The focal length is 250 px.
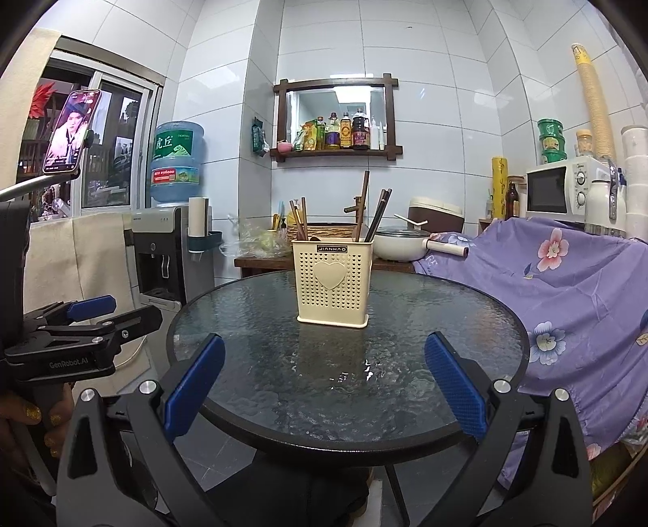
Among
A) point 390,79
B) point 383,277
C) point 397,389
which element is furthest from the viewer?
point 390,79

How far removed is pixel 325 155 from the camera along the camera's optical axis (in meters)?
1.38

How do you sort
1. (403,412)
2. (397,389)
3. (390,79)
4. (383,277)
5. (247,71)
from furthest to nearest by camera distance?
(390,79) → (247,71) → (383,277) → (397,389) → (403,412)

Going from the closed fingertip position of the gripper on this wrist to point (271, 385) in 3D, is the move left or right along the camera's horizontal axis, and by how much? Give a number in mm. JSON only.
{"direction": "left", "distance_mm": 66}

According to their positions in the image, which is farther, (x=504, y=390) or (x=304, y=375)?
(x=304, y=375)

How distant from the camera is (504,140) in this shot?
1.12 metres

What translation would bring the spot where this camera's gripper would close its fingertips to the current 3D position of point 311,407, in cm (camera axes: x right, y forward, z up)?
(-1.5, 11.4, -12.5)

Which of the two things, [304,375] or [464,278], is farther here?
[464,278]

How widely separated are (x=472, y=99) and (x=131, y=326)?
183.7cm

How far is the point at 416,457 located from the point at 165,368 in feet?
4.43

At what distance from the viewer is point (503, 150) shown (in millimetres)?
1160

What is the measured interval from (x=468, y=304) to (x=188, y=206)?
106.9 centimetres

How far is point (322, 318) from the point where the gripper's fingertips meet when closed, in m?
0.34

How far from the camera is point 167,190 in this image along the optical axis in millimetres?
938

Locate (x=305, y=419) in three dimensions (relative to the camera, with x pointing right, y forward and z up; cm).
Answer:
(-2.0, 22.4, -16.5)

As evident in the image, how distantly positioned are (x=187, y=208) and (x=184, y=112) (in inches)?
26.90

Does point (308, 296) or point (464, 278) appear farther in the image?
point (464, 278)

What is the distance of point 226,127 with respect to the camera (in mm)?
1059

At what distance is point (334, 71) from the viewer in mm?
1268

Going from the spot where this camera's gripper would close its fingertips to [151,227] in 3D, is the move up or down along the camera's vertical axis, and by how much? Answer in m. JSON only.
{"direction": "up", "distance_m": 0.190}

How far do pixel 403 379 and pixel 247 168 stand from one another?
119.0cm

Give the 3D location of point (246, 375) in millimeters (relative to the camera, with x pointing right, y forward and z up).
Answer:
(-103, 296, -152)

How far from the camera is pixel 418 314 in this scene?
497 millimetres

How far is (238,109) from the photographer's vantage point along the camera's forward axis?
1.03 meters

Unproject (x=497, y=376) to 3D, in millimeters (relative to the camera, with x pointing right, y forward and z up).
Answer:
(242, 258, -160)

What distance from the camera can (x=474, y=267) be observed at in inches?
32.04

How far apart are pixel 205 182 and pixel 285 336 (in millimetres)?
1047
